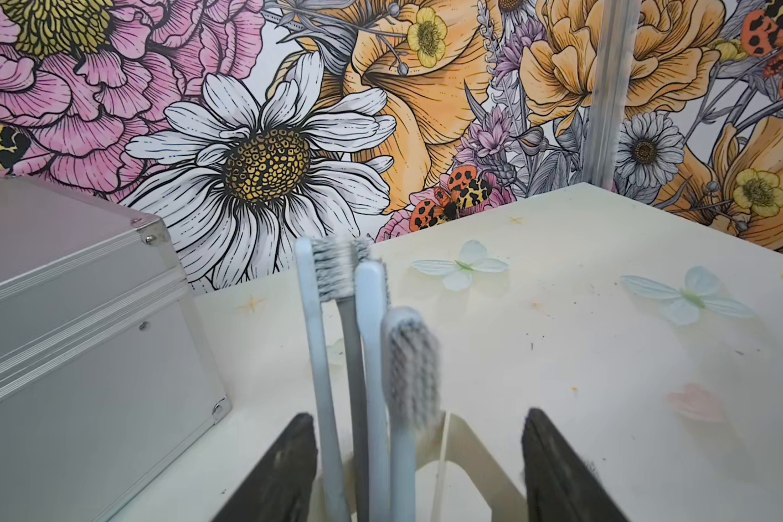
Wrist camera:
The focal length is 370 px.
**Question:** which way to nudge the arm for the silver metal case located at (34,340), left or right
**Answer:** Left

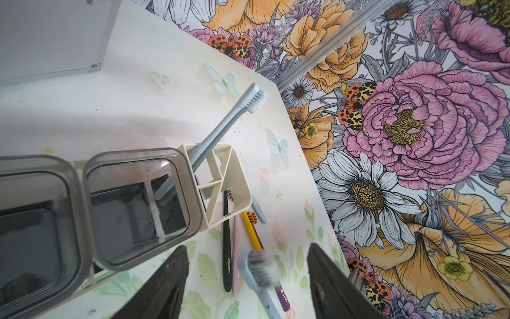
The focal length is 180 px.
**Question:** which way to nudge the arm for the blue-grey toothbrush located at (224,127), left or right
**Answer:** Left

